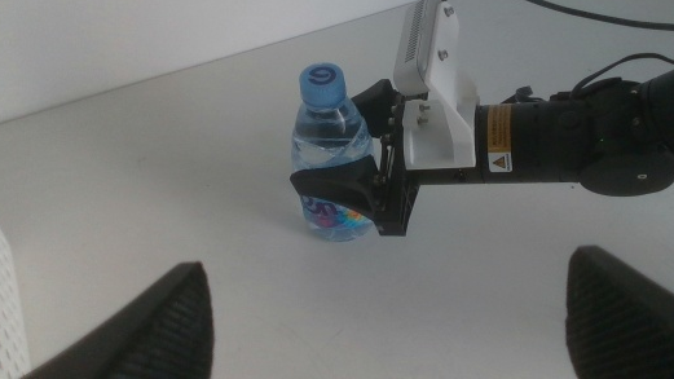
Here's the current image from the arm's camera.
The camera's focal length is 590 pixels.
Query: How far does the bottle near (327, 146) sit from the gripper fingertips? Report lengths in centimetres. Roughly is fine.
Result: 30 centimeters.
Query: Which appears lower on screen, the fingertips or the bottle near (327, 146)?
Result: The fingertips.
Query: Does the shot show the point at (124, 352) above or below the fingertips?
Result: Below.
